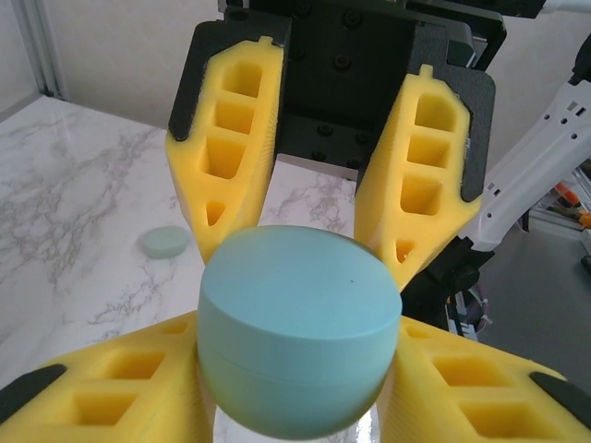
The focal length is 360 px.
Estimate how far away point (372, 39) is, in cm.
11.7
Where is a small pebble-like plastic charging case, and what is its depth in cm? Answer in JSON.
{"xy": [300, 306], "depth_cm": 6.1}
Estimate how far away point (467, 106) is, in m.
0.099
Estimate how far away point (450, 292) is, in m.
0.479
